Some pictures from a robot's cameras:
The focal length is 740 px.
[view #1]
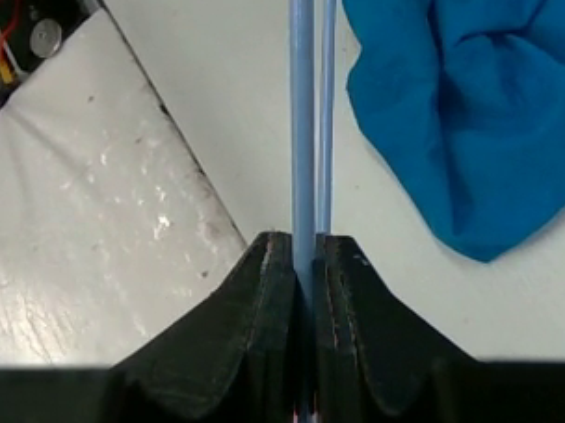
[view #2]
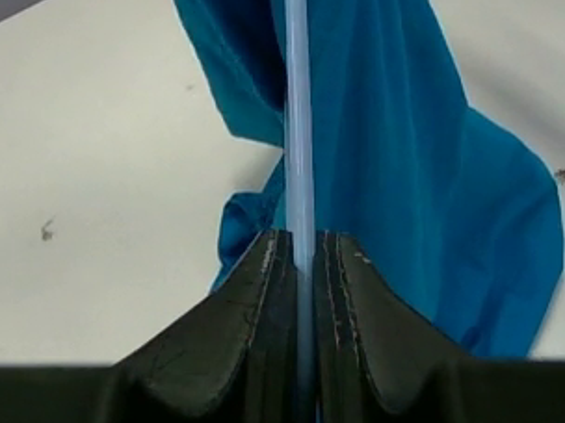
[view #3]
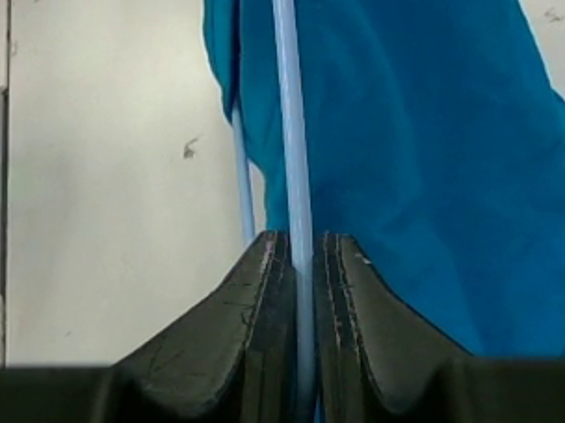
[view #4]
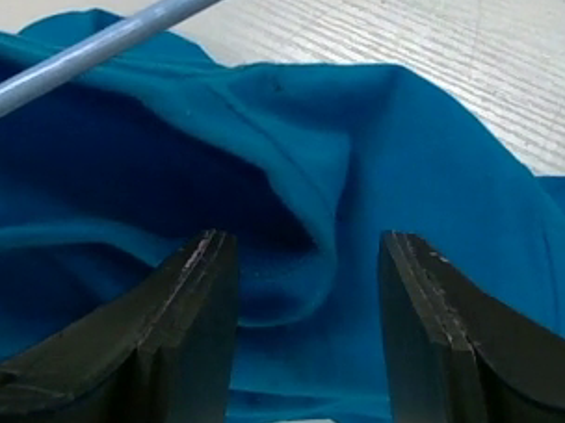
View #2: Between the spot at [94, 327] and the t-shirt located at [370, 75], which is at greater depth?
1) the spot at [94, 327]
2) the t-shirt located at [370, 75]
1
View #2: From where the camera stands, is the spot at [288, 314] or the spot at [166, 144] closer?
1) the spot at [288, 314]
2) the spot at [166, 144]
1
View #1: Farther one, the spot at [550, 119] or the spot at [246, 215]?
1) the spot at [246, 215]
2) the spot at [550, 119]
1
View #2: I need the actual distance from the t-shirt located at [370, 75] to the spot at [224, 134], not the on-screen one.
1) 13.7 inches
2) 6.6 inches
1
